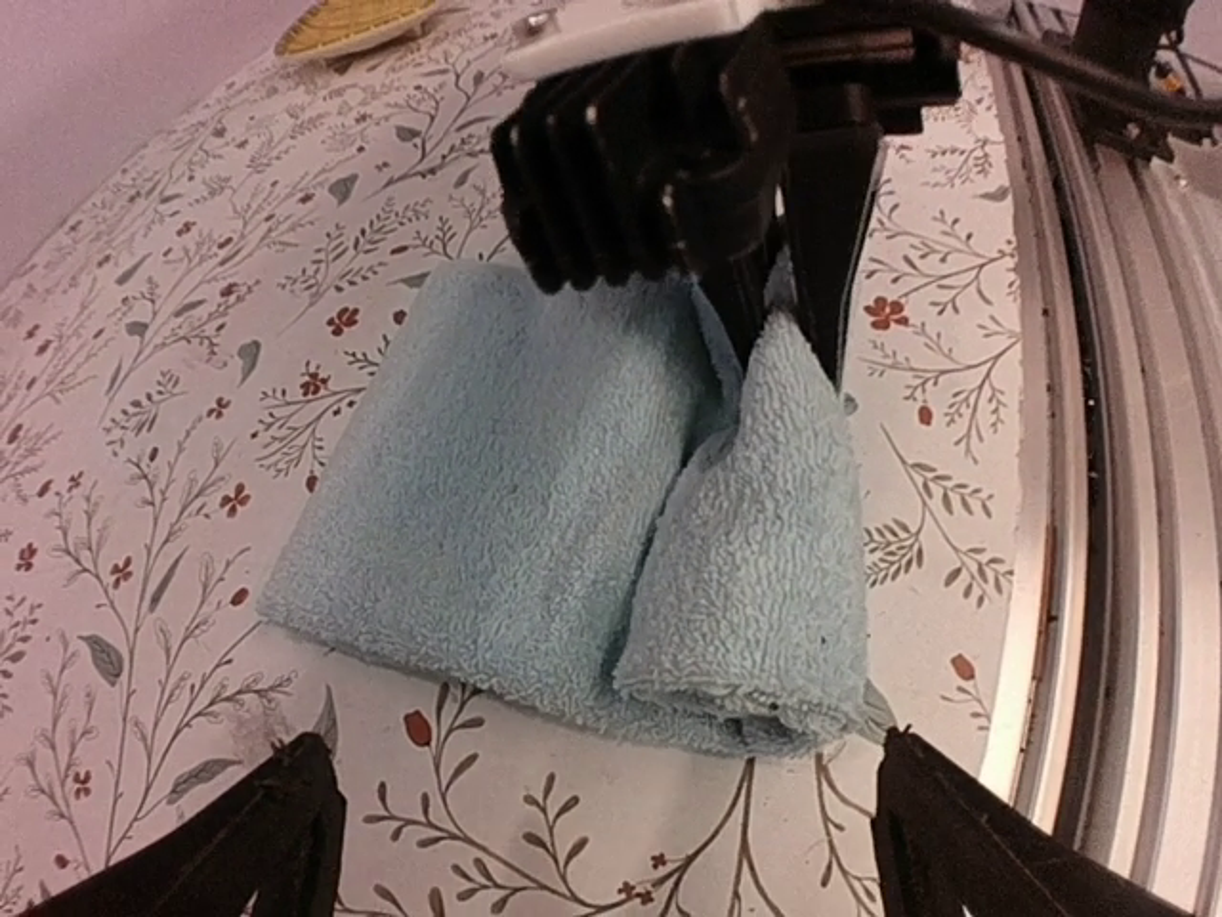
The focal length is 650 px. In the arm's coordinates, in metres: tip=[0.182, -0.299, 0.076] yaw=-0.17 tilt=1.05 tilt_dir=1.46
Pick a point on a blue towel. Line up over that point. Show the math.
Blue towel: pixel (548, 520)
Spot straight below the gripper: (638, 802)
Gap right in the picture: about -0.022 m
Gap up in the picture: about 0.075 m
Picture right, in the arm's axes = (cos(yaw), sin(yaw)) = (cos(-0.17), sin(-0.17)) = (0.986, -0.169)
Picture up, in the arm's axes = (-sin(yaw), cos(yaw)) = (0.169, 0.986)
Move = gap right * picture right + gap up * picture up = -0.022 * (0.986, -0.169) + 0.075 * (0.169, 0.986) = (-0.009, 0.078) m
Goal = tip + move = (0.182, -0.299) + (-0.009, 0.078) = (0.173, -0.221) m
Distance to move = sqrt((-0.009)^2 + 0.078^2) = 0.079 m
Lined up before the move (within 0.02 m)? 0.079 >= 0.02, so no
